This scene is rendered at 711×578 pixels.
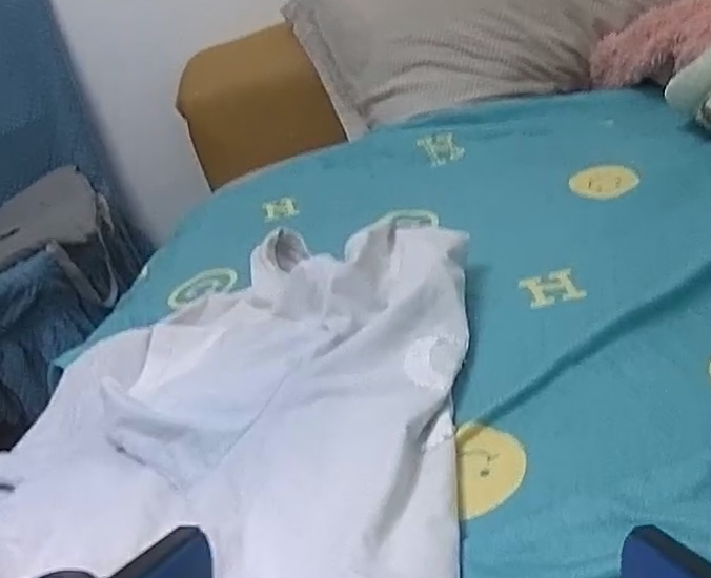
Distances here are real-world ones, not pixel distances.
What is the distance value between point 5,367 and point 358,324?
2.532 feet

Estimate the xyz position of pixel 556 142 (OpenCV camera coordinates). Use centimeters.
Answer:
(22.5, -16.8, 85.4)

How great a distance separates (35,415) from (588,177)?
33.73 inches

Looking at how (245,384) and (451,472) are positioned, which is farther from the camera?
(245,384)

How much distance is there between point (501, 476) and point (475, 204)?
393 millimetres

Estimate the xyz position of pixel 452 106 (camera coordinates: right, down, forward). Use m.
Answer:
(0.122, -0.236, 0.983)

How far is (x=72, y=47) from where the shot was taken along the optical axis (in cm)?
131.5

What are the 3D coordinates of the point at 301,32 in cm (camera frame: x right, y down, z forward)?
(-8.5, -38.6, 113.0)

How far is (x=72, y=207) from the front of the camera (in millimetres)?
1224

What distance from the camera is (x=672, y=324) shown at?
1.603 feet

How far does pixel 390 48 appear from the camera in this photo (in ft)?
3.37

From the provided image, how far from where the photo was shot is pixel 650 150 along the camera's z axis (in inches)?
30.01

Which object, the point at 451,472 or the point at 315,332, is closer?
the point at 451,472

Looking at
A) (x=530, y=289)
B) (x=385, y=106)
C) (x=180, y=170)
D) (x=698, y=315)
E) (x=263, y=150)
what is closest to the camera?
(x=698, y=315)

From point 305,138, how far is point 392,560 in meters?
0.89

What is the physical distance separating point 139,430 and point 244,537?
148 mm

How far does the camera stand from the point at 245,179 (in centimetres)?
112.3

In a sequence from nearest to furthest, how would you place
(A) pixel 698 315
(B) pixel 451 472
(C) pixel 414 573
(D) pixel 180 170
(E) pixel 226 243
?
(C) pixel 414 573 → (B) pixel 451 472 → (A) pixel 698 315 → (E) pixel 226 243 → (D) pixel 180 170

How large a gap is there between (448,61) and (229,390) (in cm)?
64.9

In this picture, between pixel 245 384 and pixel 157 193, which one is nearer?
pixel 245 384

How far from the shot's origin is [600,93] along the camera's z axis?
0.94 metres

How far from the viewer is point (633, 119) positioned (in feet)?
2.83

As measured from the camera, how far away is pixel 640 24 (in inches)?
34.86
